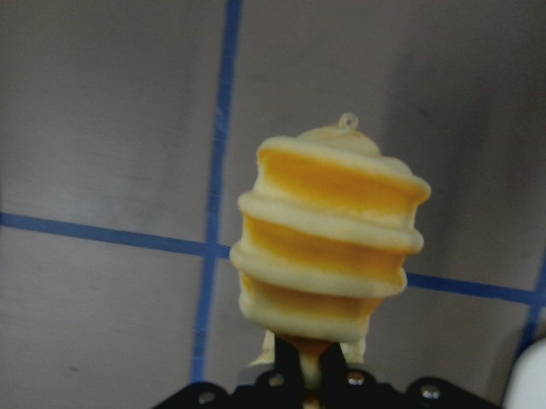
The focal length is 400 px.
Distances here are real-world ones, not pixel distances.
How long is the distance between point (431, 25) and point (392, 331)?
0.213 m

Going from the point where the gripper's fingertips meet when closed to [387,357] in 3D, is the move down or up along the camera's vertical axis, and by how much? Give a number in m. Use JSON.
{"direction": "down", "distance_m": 0.058}

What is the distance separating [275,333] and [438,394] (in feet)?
0.175

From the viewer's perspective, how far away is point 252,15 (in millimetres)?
250

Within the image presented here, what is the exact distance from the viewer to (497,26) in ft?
0.821

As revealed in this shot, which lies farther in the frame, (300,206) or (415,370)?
(415,370)

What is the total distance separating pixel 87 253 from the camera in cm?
28.3

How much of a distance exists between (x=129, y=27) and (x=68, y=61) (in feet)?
0.150

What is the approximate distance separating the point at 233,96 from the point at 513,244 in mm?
220

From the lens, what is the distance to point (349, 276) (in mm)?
124

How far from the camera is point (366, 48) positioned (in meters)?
0.253

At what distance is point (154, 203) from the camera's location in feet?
0.903

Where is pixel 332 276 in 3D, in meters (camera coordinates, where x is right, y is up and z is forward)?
(0.018, -0.022, 0.123)

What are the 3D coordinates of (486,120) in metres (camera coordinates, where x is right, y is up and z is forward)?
(0.140, 0.056, 0.262)

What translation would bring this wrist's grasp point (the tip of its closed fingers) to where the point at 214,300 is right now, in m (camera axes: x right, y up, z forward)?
(-0.056, -0.013, 0.130)

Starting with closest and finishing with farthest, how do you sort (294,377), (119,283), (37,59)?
(294,377)
(37,59)
(119,283)

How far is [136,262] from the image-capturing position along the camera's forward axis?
0.285 meters

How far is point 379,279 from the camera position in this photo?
0.128m

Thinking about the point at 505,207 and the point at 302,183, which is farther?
the point at 505,207

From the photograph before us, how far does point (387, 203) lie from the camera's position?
0.413 feet

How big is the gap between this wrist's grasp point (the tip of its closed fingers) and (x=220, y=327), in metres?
0.148

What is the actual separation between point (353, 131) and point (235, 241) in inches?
6.32

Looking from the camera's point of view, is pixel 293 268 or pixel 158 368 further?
pixel 158 368

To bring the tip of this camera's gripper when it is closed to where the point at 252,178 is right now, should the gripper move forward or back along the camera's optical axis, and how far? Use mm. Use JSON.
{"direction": "forward", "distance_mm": 111}

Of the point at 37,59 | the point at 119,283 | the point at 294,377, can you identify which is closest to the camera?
the point at 294,377

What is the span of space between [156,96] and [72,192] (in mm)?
89

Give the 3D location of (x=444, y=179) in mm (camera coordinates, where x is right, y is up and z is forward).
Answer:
(116, 17, 271)
